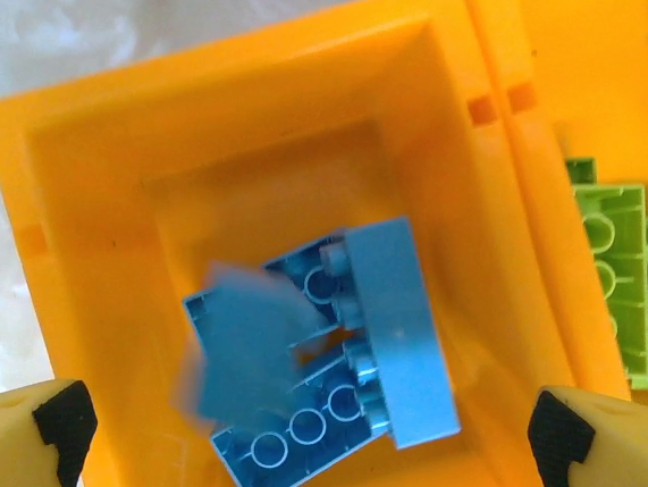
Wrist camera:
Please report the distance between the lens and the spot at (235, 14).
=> 18.3 cm
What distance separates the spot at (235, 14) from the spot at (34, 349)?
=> 16.1 cm
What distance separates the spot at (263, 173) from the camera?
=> 18.0 cm
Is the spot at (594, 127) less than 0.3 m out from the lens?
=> yes
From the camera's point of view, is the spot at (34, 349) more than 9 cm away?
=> yes
